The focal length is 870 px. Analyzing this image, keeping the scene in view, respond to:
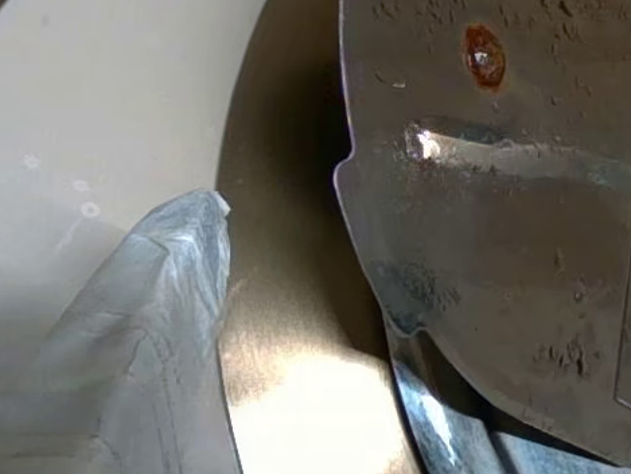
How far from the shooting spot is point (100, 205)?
165 millimetres

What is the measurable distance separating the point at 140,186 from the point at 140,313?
0.250ft

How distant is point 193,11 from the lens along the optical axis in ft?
0.591

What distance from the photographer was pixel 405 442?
0.172m

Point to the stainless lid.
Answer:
(497, 124)

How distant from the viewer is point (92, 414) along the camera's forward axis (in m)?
0.082

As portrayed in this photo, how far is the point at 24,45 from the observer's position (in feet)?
0.552

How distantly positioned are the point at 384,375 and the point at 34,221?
6.9 cm

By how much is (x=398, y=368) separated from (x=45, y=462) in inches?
4.05

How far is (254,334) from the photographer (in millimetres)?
169

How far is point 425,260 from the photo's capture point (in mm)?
162

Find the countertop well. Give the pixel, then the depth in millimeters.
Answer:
(293, 405), 168 millimeters

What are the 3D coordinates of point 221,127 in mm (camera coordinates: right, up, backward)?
(-17, 21, -178)

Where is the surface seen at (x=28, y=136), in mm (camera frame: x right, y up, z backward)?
(-48, 17, -164)

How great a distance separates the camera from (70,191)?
6.46 inches
